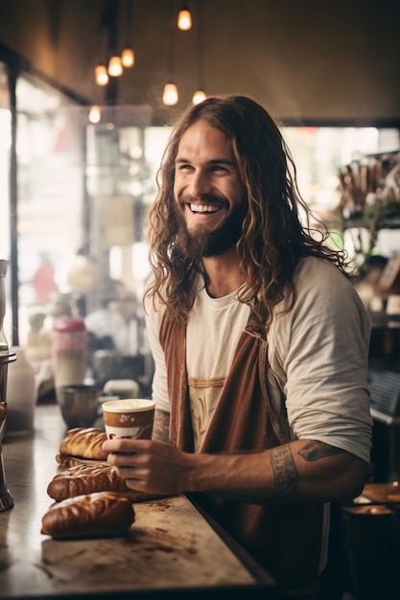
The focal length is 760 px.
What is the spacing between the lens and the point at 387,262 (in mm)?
4812

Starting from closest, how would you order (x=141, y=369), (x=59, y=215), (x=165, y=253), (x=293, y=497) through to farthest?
(x=293, y=497)
(x=165, y=253)
(x=141, y=369)
(x=59, y=215)

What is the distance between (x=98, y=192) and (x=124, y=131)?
51 cm

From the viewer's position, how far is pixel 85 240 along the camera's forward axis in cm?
580

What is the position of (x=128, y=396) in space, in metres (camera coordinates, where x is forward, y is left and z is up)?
(3.40, 0.32, -0.43)

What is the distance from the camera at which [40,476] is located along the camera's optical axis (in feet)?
6.64

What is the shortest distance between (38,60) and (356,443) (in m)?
4.13

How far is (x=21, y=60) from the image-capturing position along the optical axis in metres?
4.61

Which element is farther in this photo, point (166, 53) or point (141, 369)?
point (166, 53)

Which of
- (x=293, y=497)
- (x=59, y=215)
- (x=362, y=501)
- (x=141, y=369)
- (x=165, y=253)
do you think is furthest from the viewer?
(x=59, y=215)

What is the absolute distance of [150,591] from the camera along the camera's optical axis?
1.21m

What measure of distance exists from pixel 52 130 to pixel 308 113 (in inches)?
87.2

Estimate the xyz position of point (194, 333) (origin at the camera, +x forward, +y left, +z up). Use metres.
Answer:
(2.03, 0.02, -0.09)

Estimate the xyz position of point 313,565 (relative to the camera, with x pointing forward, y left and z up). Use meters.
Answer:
(1.83, -0.27, -0.64)

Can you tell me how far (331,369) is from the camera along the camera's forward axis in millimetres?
1676

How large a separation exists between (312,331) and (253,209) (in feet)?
1.36

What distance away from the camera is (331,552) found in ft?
10.5

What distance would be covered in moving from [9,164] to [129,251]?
1430 mm

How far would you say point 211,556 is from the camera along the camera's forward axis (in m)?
1.33

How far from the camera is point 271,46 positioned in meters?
6.35

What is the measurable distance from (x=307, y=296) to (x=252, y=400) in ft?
0.92

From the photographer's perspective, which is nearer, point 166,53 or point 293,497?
point 293,497

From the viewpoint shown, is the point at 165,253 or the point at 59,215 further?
the point at 59,215
